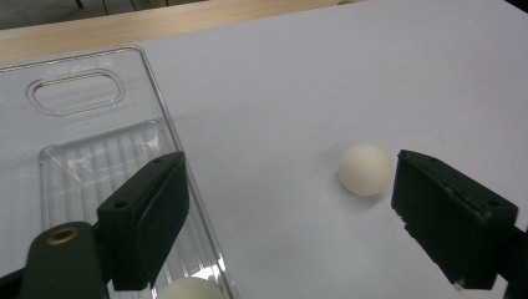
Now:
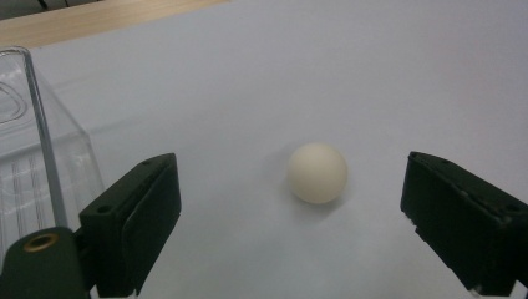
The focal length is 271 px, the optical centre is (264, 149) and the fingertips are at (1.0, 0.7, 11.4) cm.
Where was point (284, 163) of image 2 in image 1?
[336, 159]
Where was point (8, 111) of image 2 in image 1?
[111, 95]
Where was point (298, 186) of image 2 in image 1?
[347, 180]
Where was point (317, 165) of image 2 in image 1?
[365, 162]
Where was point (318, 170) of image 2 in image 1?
[369, 165]
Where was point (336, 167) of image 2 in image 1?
[383, 165]
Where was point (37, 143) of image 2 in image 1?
[132, 124]
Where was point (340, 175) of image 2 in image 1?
[386, 172]
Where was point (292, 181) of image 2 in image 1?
[342, 175]
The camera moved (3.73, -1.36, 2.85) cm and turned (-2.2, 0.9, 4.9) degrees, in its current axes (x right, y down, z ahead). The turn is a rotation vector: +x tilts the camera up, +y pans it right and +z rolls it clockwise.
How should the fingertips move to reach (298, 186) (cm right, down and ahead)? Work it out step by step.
In image 1: (347, 180)
Lens distortion: small
With the camera's turn undone = (347, 180) rotated by (2.2, -0.9, -4.9) degrees = (344, 162)
Disparity in x = 344 - 298 = 46 px
Pixels from centre = 344 - 264 = 80 px
Depth = (focal length × move right - pixels from centre × move ahead) / disparity = (271 × 3.73 - 80 × 2.85) / 46 = (1010.83 - 228) / 46 = 782.83 / 46 = 17.0 cm
Right of the camera = (x - centre x) × depth / focal length = (298 - 264) × 17.0 / 271 = 2.1 cm
Down from the camera = (y - centre y) × depth / focal length = (186 - 149) × 17.0 / 271 = 2.3 cm
From the fingertips = (right, down, depth) - fingertips = (2.1, 2.3, 17.0) - (1.0, 0.7, 11.4) = (1.1, 1.6, 5.6) cm
Between the fingers? no
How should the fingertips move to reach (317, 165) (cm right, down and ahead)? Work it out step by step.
In image 1: (365, 162)
Lens distortion: small
With the camera's turn undone = (365, 162) rotated by (2.2, -0.9, -4.9) degrees = (360, 143)
Disparity in x = 360 - 317 = 43 px
Pixels from centre = 360 - 264 = 96 px
Depth = (focal length × move right - pixels from centre × move ahead) / disparity = (271 × 3.73 - 96 × 2.85) / 43 = (1010.83 - 273.6) / 43 = 737.23 / 43 = 17.1 cm
Right of the camera = (x - centre x) × depth / focal length = (317 - 264) × 17.1 / 271 = 3.3 cm
Down from the camera = (y - centre y) × depth / focal length = (165 - 149) × 17.1 / 271 = 1.0 cm
From the fingertips = (right, down, depth) - fingertips = (3.3, 1.0, 17.1) - (1.0, 0.7, 11.4) = (2.3, 0.3, 5.7) cm
Between the fingers? no
